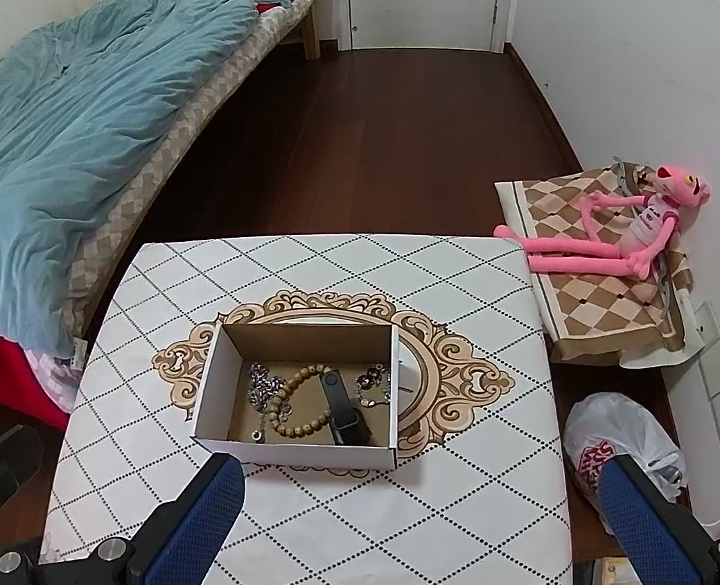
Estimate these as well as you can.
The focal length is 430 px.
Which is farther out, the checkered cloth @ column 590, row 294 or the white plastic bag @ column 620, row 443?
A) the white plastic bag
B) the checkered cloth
B) the checkered cloth
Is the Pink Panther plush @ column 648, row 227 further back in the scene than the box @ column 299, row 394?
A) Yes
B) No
A) Yes
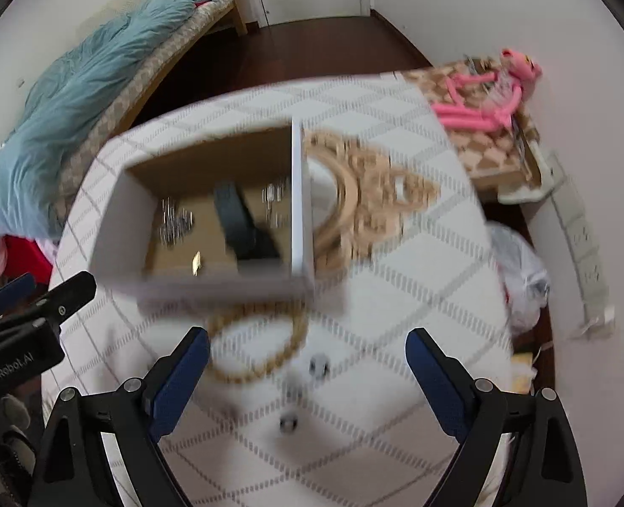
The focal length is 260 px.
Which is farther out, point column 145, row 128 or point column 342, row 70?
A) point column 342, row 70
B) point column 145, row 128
A) point column 342, row 70
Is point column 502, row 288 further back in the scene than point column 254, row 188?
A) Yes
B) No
B) No
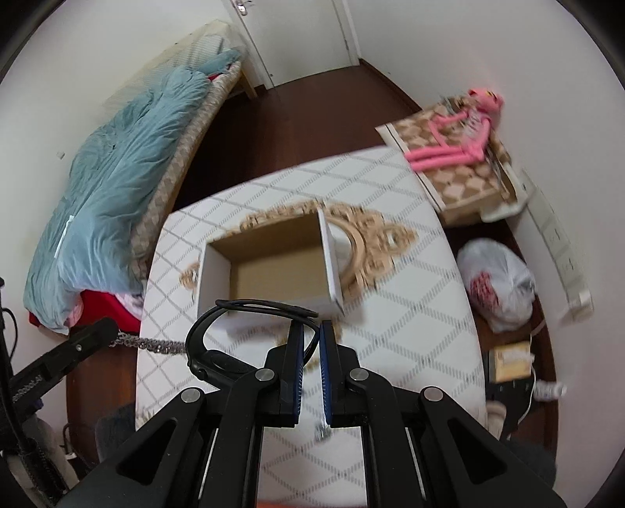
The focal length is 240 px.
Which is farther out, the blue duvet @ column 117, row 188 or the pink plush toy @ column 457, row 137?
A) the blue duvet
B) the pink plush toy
B) the pink plush toy
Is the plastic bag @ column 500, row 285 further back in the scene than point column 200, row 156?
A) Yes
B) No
B) No
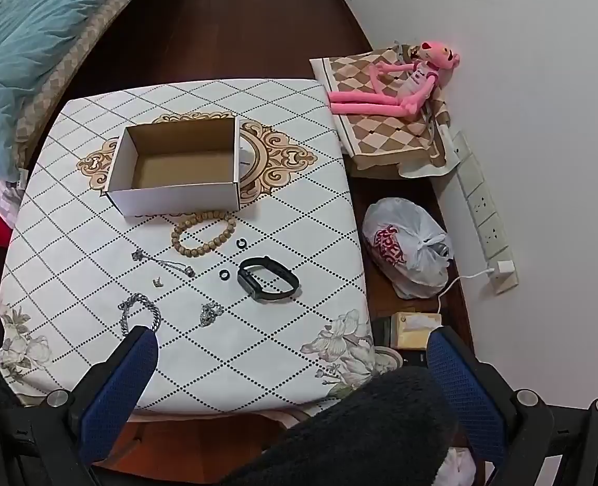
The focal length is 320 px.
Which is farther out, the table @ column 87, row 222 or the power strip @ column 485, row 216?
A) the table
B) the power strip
B) the power strip
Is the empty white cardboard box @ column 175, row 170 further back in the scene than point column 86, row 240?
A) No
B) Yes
B) Yes
